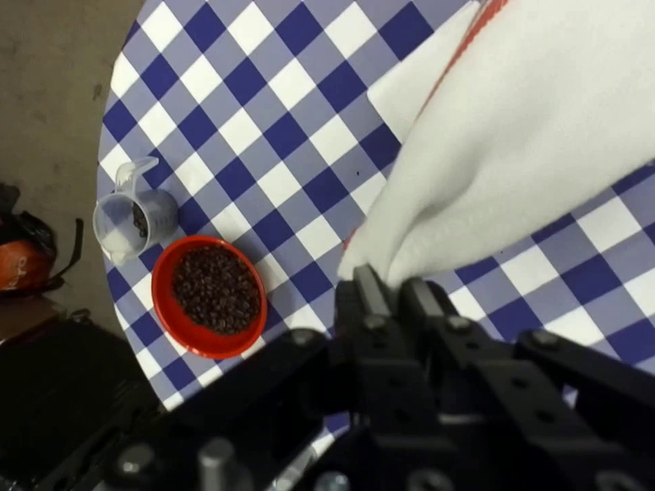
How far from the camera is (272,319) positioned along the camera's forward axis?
2.233 ft

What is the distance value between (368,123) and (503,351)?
48.6 cm

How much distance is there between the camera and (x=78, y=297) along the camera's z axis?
172.0 centimetres

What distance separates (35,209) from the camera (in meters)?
1.697

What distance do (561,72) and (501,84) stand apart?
1.9 centimetres

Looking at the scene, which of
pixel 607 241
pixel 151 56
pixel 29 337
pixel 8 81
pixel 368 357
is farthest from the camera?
pixel 8 81

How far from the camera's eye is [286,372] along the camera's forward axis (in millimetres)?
106

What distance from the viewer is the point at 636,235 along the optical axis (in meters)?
0.537

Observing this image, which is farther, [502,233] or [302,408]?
[502,233]

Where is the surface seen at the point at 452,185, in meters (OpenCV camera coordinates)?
(0.040, -0.019, 0.166)

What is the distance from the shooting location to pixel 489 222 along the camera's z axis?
0.551 ft

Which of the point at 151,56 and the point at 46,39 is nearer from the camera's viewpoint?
the point at 151,56

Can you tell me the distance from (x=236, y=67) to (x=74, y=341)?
1264 millimetres

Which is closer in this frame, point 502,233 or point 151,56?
point 502,233

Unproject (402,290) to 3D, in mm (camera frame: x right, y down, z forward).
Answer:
(24, 15, 165)

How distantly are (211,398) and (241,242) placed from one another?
578 millimetres

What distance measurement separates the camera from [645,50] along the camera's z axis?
159 mm

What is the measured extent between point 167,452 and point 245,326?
60.1cm

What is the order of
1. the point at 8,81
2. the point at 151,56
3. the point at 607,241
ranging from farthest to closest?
the point at 8,81
the point at 151,56
the point at 607,241

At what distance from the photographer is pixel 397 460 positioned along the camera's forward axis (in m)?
0.078

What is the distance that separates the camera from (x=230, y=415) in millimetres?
92

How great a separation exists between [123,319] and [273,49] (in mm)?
461

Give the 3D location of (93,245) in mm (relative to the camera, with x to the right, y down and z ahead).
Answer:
(-800, 1, 1653)
